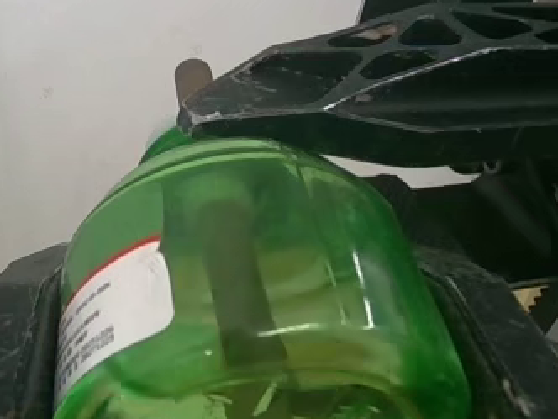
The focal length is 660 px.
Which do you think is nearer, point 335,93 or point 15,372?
point 15,372

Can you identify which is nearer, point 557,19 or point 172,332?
point 172,332

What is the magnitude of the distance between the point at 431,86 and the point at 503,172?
46 mm

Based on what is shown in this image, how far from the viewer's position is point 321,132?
0.282ft

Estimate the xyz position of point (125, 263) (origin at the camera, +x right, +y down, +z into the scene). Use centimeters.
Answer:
(-1.6, 0.5, 6.6)

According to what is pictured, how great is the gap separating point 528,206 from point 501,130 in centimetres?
4.2

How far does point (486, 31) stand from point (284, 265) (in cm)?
6.3

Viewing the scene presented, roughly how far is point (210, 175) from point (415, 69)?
0.034 meters

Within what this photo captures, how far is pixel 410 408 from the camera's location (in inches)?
2.56

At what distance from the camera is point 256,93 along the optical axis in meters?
0.089

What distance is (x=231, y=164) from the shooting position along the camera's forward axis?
7.4 centimetres

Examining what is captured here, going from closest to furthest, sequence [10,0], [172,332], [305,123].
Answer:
[172,332] → [305,123] → [10,0]

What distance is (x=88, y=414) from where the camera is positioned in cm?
6.1

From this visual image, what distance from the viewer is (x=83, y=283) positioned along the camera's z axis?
0.223 feet

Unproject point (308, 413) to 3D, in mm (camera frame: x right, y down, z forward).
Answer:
(3, 19, 64)

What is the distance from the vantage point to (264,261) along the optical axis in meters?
0.065

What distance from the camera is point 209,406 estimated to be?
0.201 feet

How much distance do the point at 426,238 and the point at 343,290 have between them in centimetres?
2.3

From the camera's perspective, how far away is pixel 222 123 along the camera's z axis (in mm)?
83

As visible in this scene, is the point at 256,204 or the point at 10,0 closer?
the point at 256,204

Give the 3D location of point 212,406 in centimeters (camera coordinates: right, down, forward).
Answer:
(-0.6, 1.8, 6.1)

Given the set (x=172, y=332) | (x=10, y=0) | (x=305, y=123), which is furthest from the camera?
(x=10, y=0)
